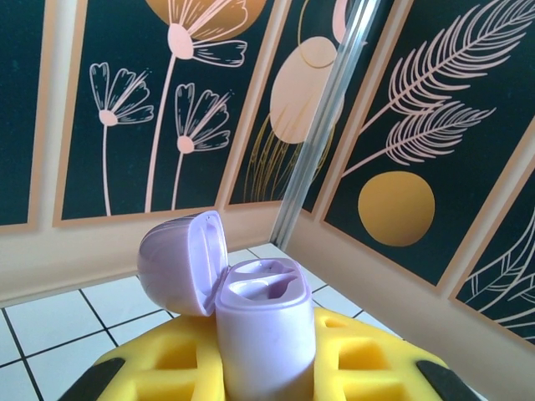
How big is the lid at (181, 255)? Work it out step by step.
Physical size ≈ 2.0 cm
Edge pixels: (175, 220), (193, 314)
Size in the image = sqrt((193 - 175)^2 + (314 - 220)^2) = 96 px
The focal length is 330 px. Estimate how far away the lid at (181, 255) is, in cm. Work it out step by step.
Depth = focal length * physical size / size in the image = 330 * 2.0 / 96 = 6.9 cm
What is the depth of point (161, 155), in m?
0.575
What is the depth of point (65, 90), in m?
0.425
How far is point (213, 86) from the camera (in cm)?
58.7
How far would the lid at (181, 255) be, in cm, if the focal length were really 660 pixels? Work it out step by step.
Depth = focal length * physical size / size in the image = 660 * 2.0 / 96 = 13.8 cm
